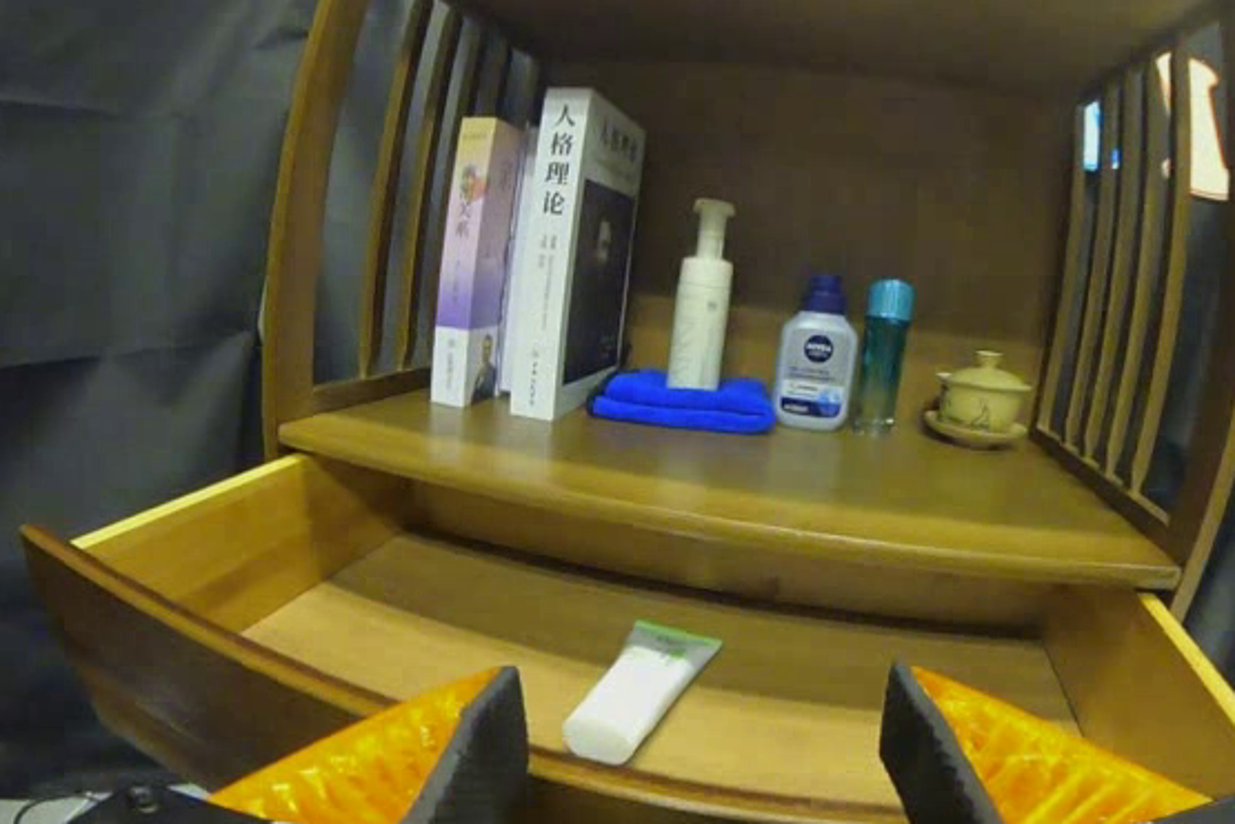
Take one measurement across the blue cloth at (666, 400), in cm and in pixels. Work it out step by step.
Actual size ≈ 12.9 cm
Edges: (597, 395), (769, 408)
Size in the image = sqrt((769 - 597)^2 + (408 - 395)^2) = 172 px
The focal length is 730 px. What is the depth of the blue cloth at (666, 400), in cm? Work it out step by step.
Distance from the camera = focal length * actual size / size in the image = 730 * 12.9 / 172 = 54.8 cm
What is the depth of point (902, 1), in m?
0.431
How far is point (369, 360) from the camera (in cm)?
48.6
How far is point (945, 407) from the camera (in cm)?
58.9
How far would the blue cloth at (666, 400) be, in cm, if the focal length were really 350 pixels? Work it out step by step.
Distance from the camera = focal length * actual size / size in the image = 350 * 12.9 / 172 = 26.2 cm
